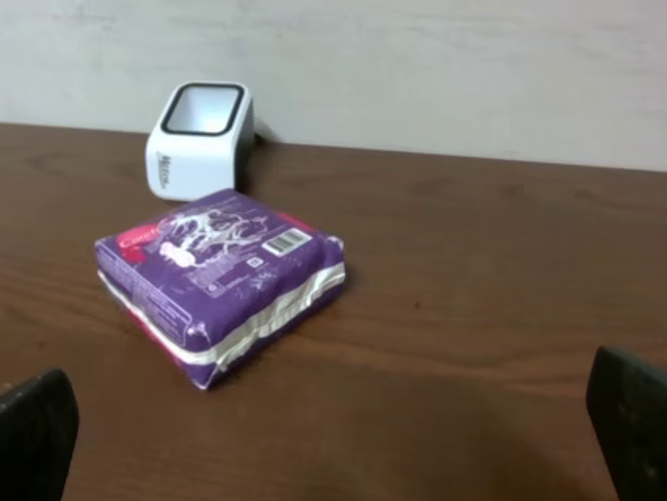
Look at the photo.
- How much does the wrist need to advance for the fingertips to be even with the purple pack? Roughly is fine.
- Around 8 in
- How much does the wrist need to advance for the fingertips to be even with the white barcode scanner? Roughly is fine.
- Around 15 in
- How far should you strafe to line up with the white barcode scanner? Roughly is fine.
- 4 in left
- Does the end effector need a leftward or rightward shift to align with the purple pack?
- Left
